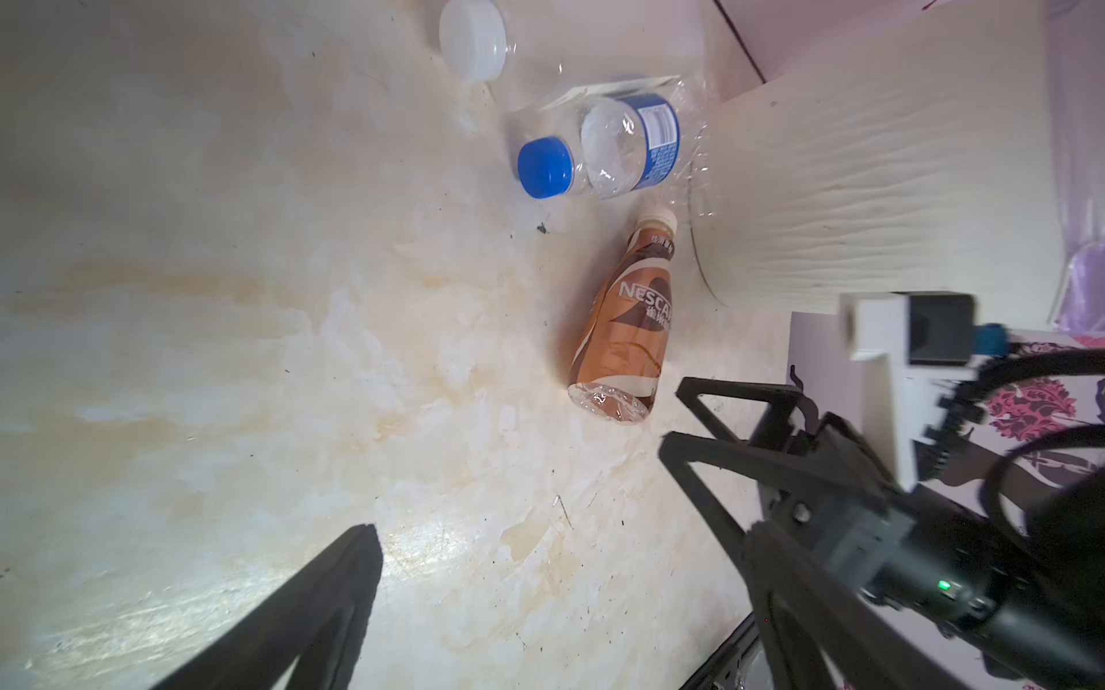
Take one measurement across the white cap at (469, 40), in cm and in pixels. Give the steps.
True size ≈ 3.3 cm
Edge pixels: (439, 40), (506, 40)
Apparent size = 506 - 439 = 67 px
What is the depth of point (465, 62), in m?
0.181
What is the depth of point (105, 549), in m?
0.130
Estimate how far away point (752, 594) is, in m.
0.092
